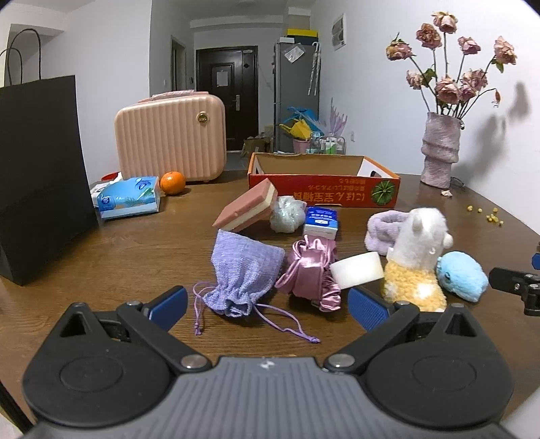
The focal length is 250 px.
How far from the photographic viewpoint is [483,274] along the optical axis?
25.2cm

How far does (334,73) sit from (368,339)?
2.747 meters

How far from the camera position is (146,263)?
0.343 metres

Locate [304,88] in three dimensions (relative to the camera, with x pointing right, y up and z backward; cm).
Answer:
(45.6, 172.8, -282.6)

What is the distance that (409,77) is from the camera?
0.619 meters

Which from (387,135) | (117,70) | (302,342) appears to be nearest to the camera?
(302,342)

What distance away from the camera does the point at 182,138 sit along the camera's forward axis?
23.55 inches

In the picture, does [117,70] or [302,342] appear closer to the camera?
[302,342]

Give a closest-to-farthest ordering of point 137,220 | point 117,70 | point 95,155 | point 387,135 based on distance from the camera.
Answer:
point 137,220 < point 387,135 < point 117,70 < point 95,155

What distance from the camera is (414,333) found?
0.082m

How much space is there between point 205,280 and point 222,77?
488.9 centimetres

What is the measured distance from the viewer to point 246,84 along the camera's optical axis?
427.5cm

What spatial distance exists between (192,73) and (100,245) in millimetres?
4685

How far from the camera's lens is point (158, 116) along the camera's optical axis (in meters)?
0.562

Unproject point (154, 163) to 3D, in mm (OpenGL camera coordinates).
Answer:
(-309, 169, -618)

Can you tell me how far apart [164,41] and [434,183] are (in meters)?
3.410

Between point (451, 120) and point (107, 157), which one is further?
point (107, 157)

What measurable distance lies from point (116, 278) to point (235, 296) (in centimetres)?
19.5

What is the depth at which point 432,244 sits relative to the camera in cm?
21.2

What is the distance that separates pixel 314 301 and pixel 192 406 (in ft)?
0.751

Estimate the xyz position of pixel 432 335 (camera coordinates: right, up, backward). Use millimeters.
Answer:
(54, -36, -65)

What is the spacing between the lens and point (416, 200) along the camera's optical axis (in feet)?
1.874

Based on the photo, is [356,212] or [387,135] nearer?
[356,212]
